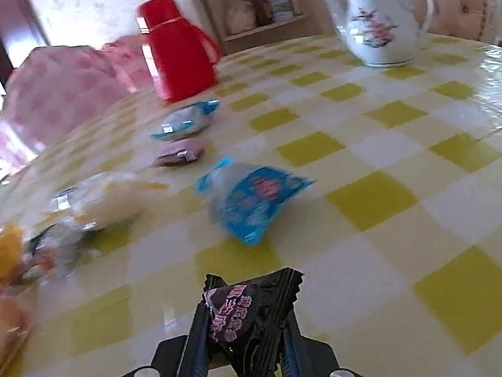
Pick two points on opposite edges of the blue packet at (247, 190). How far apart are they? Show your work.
Real span ≈ 5.8 cm
Edge pixels: (218, 224), (268, 166)
Span in the image = √((268 - 218)² + (224 - 166)²) = 77 px
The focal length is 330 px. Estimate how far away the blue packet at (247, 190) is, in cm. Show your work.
Depth = focal length · real span / span in the image = 330 · 5.8 / 77 = 24.9 cm
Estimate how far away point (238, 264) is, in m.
0.23
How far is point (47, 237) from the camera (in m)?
0.30
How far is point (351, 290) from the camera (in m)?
0.18
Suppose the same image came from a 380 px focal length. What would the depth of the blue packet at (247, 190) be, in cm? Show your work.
Depth = focal length · real span / span in the image = 380 · 5.8 / 77 = 28.6 cm
